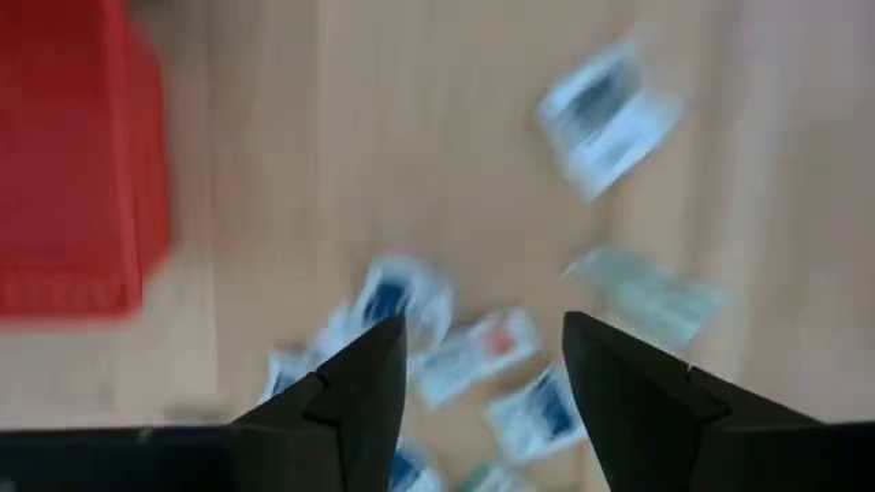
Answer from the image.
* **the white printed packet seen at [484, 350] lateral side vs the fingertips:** right
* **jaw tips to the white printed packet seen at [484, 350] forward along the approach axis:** 96 millimetres
